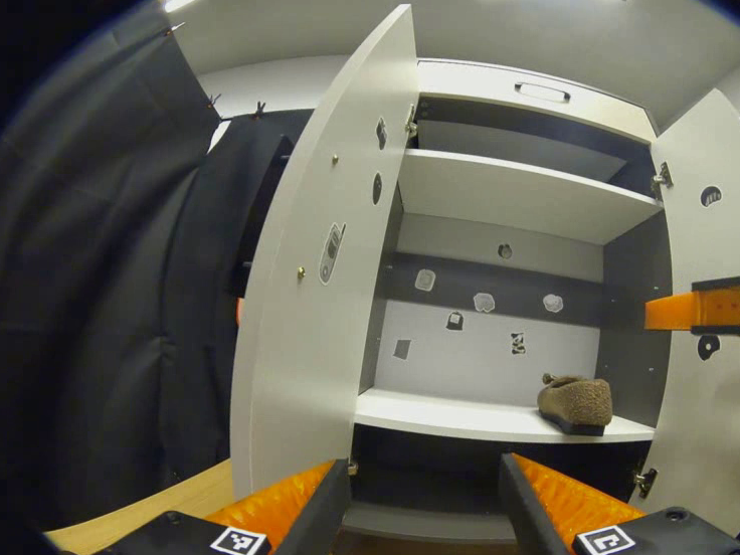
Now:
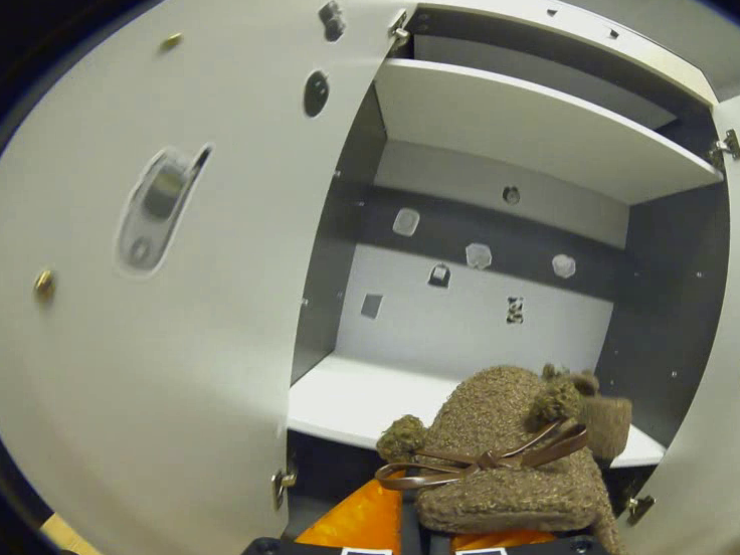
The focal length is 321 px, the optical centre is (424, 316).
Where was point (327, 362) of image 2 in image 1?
[371, 392]
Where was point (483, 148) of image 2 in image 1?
[478, 216]
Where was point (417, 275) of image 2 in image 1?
[437, 322]
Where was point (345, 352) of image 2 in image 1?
[383, 386]
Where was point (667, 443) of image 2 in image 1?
[654, 424]
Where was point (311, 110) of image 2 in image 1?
[375, 199]
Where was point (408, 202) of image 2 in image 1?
[425, 264]
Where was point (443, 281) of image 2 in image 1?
[458, 324]
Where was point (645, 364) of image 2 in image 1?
[630, 369]
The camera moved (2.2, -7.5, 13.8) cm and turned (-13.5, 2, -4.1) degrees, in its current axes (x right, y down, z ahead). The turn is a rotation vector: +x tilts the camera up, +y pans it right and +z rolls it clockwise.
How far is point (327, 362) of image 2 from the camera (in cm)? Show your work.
In image 1: (371, 392)
Lens distortion: too large to triangulate
Depth by eye: about 50.6 cm
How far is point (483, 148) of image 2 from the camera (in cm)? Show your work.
In image 1: (478, 216)
Lens distortion: too large to triangulate
Depth by eye: about 49.8 cm
